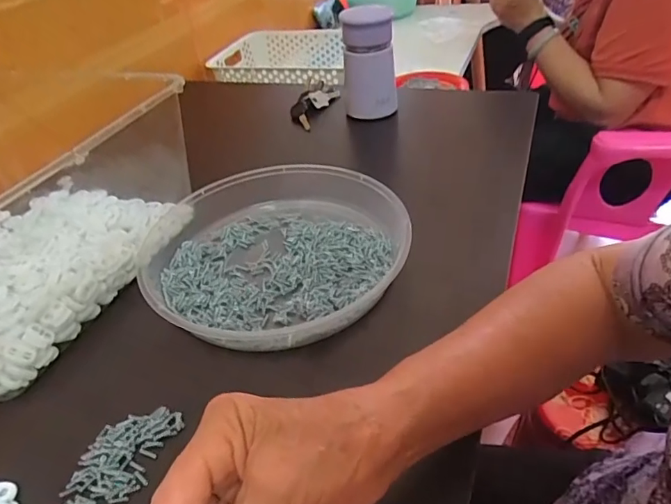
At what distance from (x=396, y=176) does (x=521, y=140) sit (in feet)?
0.683

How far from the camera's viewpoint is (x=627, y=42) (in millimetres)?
850

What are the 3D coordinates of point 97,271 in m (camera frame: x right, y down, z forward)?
(-0.207, 0.017, 0.431)

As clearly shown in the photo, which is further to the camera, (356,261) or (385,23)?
(385,23)

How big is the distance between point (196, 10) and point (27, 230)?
1.238m

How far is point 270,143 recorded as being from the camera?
95.1cm

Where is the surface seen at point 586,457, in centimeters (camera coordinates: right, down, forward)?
(27.5, 22.5, 54.1)

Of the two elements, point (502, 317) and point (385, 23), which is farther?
point (385, 23)

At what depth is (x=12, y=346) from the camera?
0.374m

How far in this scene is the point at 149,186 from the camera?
0.592 meters

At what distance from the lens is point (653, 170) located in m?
0.884

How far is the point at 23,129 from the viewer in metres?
0.648

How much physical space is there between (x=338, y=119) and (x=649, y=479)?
0.632 m

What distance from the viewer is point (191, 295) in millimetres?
434

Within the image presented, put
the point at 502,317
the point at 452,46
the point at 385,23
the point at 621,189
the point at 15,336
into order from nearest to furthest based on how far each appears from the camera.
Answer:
the point at 502,317 < the point at 15,336 < the point at 385,23 < the point at 621,189 < the point at 452,46

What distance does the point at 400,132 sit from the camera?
0.790 metres

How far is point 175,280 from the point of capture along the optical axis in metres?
0.447

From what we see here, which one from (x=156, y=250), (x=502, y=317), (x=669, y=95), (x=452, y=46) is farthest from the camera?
(x=452, y=46)

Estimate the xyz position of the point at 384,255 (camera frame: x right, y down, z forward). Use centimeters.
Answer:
(4.4, 0.3, 44.2)

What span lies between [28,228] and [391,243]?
391 mm

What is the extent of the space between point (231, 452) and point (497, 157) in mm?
694

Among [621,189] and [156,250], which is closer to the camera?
[156,250]
